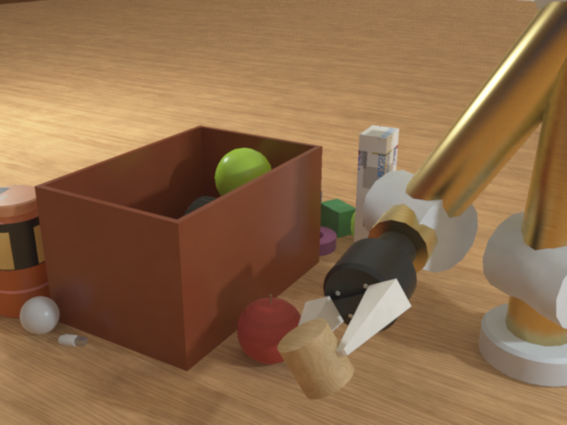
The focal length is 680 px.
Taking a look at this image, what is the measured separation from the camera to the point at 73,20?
356.4cm

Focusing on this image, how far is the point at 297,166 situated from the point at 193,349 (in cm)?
26.2

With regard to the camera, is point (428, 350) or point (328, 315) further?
point (428, 350)

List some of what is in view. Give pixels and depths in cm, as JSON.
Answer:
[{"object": "block", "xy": [337, 217], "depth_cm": 101.7}, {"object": "cylinder", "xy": [315, 359], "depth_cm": 56.2}]

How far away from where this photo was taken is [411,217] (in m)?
0.727

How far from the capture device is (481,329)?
739 millimetres

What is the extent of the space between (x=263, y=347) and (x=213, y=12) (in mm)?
3571

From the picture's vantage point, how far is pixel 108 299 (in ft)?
2.424

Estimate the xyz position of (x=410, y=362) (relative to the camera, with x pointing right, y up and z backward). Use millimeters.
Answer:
(137, -162, -729)

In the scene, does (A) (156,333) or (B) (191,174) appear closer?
(A) (156,333)

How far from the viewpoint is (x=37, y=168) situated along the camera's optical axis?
132.1 centimetres

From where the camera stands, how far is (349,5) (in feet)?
14.528

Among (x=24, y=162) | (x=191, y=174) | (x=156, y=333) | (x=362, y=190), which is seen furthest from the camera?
(x=24, y=162)

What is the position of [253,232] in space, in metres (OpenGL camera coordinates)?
(-0.035, -0.023, -0.775)

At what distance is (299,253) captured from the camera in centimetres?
89.0

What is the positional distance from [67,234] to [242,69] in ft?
5.400

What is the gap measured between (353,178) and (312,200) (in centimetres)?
40.1

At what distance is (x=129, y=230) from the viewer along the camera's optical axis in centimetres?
68.5
